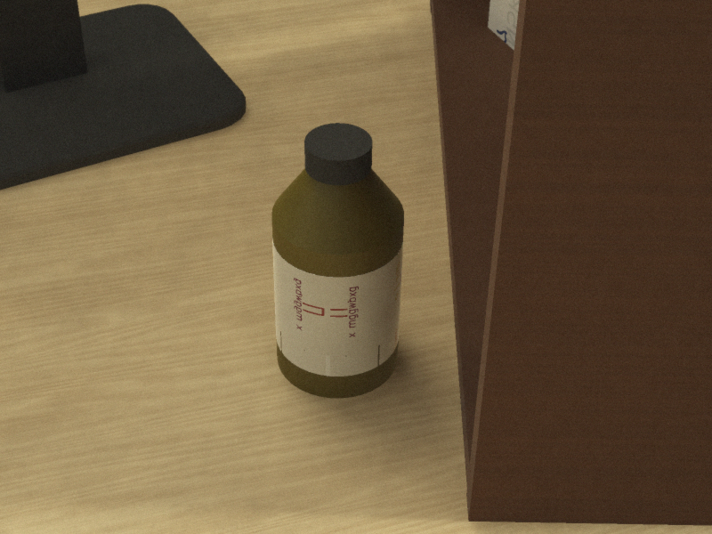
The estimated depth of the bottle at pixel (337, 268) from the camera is 55 centimeters.
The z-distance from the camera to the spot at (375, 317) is 57 centimeters.
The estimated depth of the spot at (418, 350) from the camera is 63 centimeters.
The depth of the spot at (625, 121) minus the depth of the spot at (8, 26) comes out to -36 centimeters.
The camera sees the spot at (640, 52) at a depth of 39 centimeters.
